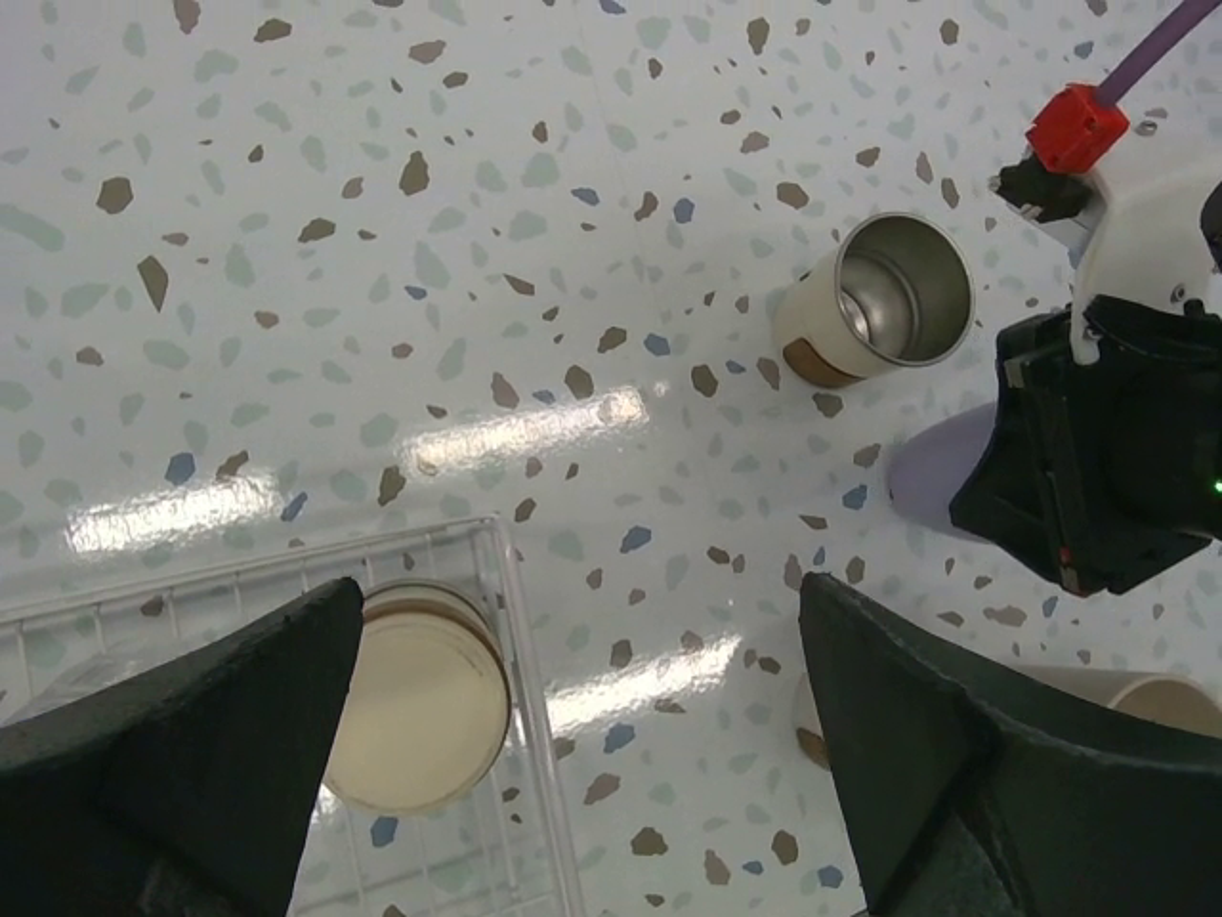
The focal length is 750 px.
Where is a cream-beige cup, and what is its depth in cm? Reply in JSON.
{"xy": [884, 304], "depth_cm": 41.7}
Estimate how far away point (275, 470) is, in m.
0.36
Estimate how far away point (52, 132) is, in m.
0.35
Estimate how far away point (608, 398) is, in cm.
40.2
